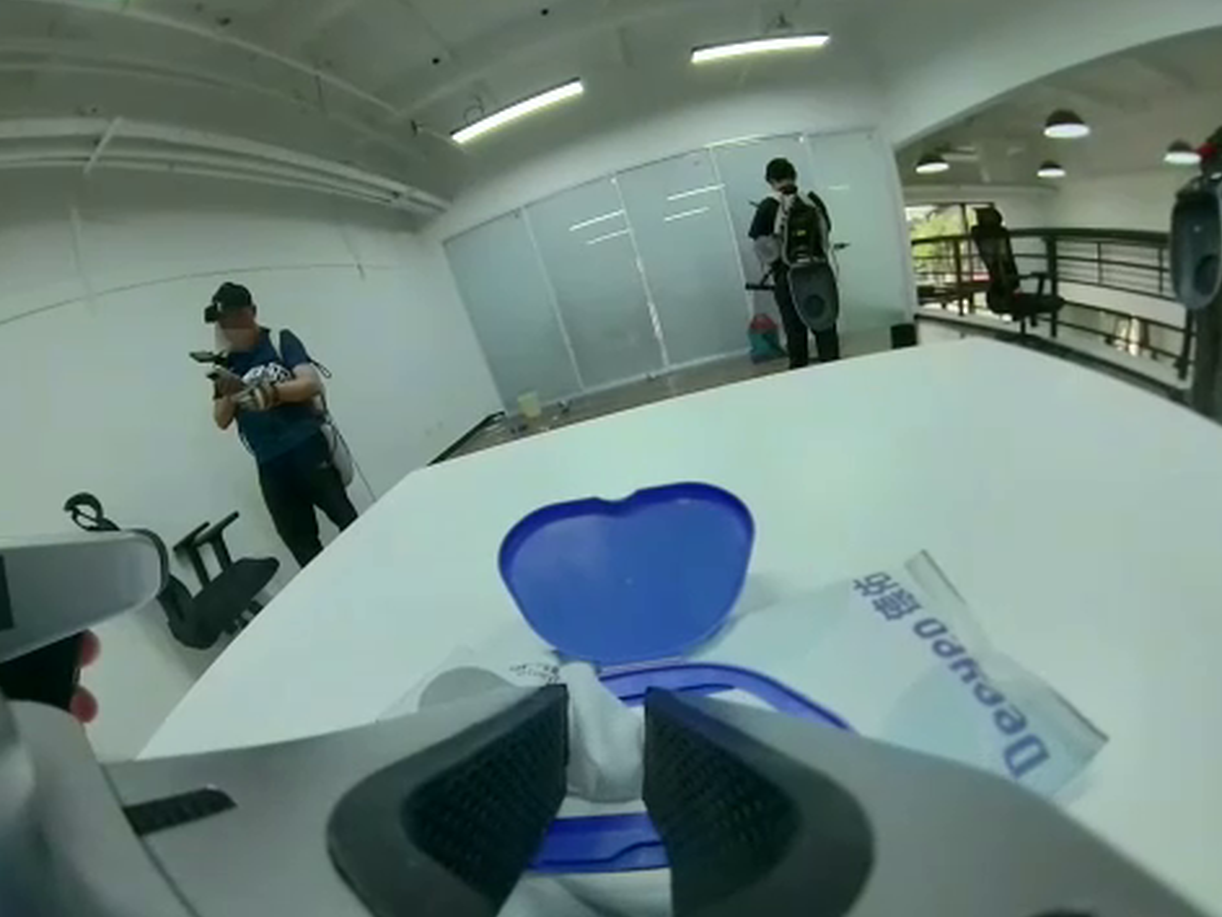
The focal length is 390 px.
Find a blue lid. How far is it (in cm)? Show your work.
Pixel: (638, 576)
Endpoints: (512, 597), (747, 558)
Size in pixels = sqrt((747 - 512)**2 + (597 - 558)**2) = 238 px
Real size ~ 9.7 cm
Distance from the camera = focal length * real size / size in pixels = 390 * 9.7 / 238 = 15.9 cm
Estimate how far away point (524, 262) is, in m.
4.068
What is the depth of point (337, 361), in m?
2.732
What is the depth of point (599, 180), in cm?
352.2
